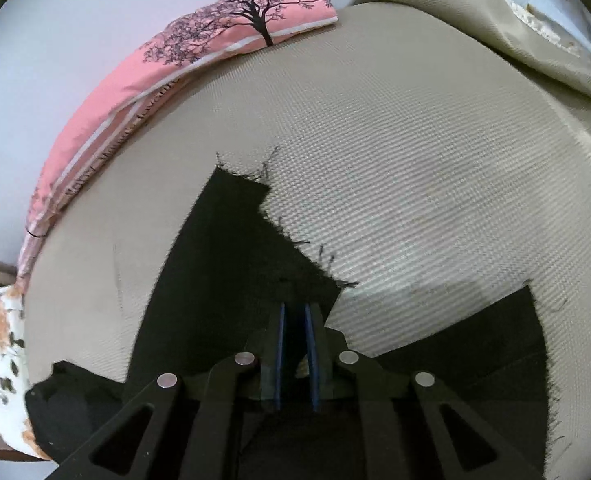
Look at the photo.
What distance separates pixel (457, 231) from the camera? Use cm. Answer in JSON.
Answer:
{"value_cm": 10.6}
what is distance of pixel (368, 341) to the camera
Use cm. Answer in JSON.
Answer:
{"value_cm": 10.7}
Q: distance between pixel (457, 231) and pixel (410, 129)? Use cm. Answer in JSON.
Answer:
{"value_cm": 7.0}
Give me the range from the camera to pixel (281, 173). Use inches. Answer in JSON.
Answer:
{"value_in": 6.2}
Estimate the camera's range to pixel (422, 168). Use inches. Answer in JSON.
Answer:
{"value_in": 4.8}
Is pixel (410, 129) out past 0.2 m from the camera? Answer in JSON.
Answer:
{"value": false}
